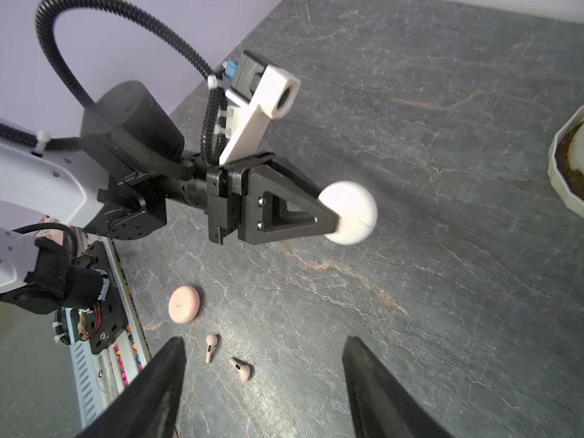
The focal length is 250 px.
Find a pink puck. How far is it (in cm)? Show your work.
Pixel: (185, 297)
Opposite edges: (169, 302), (199, 306)
Size in the image = √((199 - 169)² + (306 - 302)²) = 30 px
Actual size ≈ 4.6 cm
Depth = focal length · actual size / size in the image = 250 · 4.6 / 30 = 38.3 cm
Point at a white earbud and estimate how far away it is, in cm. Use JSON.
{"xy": [212, 339], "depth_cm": 32.7}
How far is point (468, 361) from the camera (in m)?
0.232
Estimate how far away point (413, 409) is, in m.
0.062
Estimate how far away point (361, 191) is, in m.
0.182
